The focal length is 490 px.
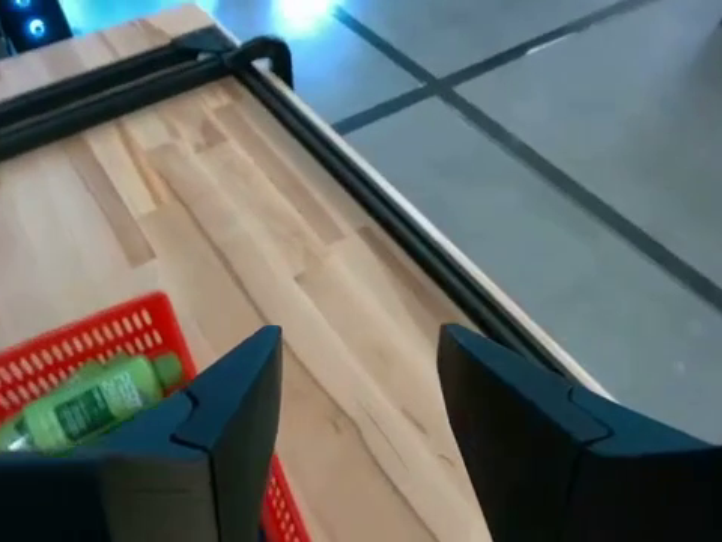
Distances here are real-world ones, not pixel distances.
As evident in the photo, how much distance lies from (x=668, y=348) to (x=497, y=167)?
776mm

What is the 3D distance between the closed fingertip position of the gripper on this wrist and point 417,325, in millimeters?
284

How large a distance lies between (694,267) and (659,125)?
0.69 metres

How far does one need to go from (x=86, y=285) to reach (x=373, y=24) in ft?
7.26

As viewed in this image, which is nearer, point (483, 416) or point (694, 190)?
point (483, 416)

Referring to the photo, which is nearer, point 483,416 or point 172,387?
point 483,416

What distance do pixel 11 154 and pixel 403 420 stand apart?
0.46 metres

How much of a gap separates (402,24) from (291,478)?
2.34m

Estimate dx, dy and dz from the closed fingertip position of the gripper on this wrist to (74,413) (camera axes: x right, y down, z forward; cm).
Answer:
(-17.9, 6.9, 17.7)

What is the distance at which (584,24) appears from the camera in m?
2.37

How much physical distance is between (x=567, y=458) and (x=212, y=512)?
4.8 cm

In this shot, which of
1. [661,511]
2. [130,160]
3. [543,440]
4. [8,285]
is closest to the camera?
[661,511]

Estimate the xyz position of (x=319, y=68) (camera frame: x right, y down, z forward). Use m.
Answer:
(-0.177, -0.848, 2.043)

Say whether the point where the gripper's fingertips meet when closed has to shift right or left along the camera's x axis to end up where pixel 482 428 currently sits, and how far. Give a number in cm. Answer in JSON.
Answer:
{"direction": "right", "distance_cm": 2.0}

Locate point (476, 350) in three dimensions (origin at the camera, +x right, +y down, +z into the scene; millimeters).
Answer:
(22, 15, 98)

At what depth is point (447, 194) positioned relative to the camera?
167.2 centimetres

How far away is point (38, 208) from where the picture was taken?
1.424 feet

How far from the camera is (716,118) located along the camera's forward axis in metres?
2.02

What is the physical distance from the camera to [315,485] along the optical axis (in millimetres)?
322

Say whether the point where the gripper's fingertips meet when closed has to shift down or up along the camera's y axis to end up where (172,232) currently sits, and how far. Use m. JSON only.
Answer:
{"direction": "up", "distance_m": 0.053}

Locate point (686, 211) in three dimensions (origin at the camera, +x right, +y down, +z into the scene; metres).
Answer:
(1.095, -0.200, 1.722)

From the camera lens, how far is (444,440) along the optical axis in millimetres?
342

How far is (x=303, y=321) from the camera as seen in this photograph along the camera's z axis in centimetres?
38.6

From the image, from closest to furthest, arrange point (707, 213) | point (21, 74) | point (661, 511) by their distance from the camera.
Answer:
point (661, 511) < point (21, 74) < point (707, 213)

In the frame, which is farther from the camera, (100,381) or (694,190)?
(694,190)

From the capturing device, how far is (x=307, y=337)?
378 millimetres

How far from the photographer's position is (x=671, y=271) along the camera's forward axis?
1.56 metres
